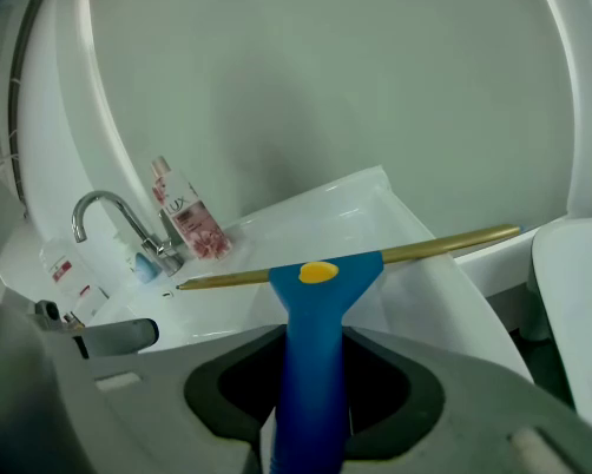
distance camera to the squeegee near column 317, row 296 (m): 0.103
the surface at column 354, row 190 distance from lens (m): 0.273
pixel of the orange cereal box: can't see any orange cereal box
